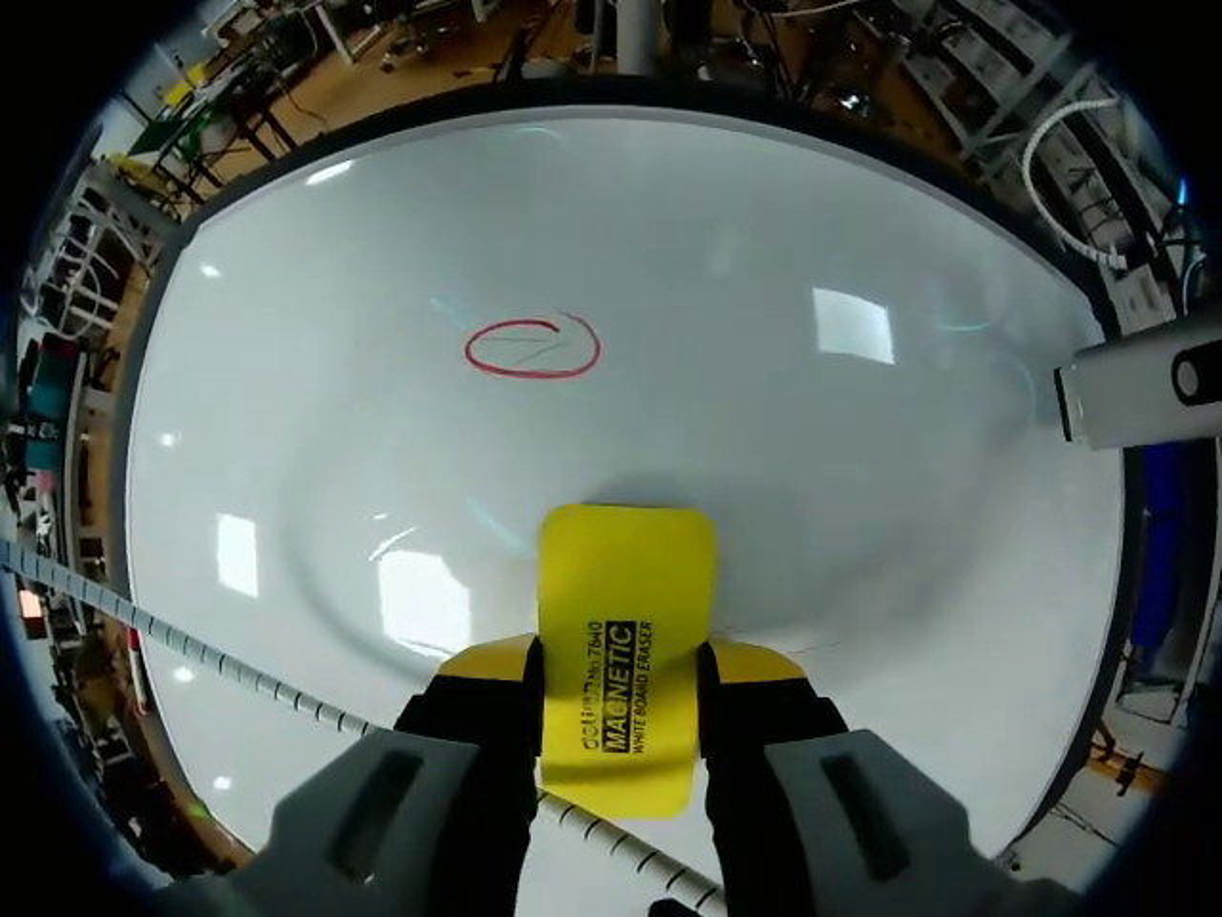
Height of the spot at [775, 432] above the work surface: 0.0 cm.
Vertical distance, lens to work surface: 13.5 cm.
